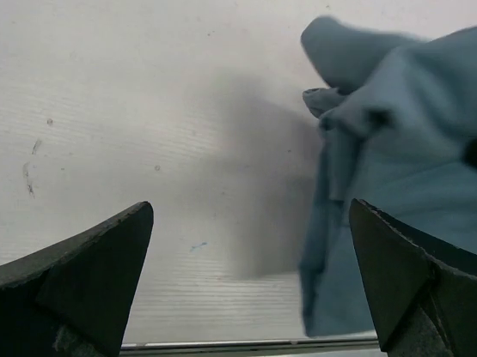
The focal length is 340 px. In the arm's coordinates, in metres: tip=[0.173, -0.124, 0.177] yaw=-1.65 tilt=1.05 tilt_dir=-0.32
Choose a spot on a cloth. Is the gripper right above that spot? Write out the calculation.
Cloth: pixel (404, 105)
Where the gripper would land: (188, 208)
Gap right in the image ~ 0.069 m
Gap up in the image ~ 0.049 m
Image right, in the arm's axes = (cos(yaw), sin(yaw)) = (cos(-1.65), sin(-1.65)) = (-0.079, -0.997)
Image up, in the arm's axes = (-sin(yaw), cos(yaw)) = (0.997, -0.079)
Move = gap right * image right + gap up * image up = 0.069 * (-0.079, -0.997) + 0.049 * (0.997, -0.079) = (0.043, -0.073) m
Target = tip + move = (0.173, -0.124) + (0.043, -0.073) = (0.216, -0.197) m
Length of the move = sqrt(0.043**2 + (-0.073)**2) = 0.085 m
Lined up (within 0.02 m)? 0.085 >= 0.02, so no
